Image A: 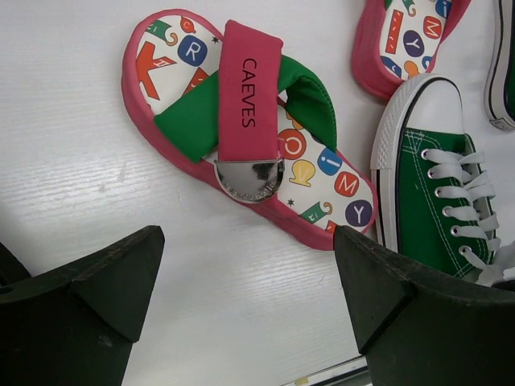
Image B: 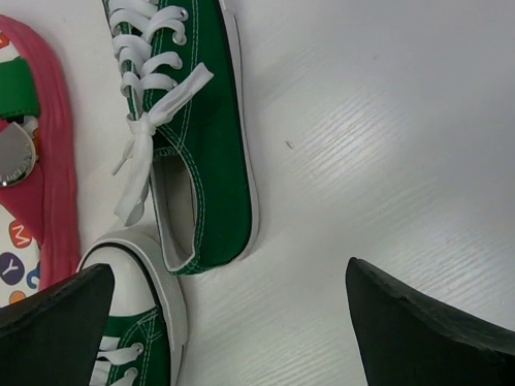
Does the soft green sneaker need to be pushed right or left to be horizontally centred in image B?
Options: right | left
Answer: right
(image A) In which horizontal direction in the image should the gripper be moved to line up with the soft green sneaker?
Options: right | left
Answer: right
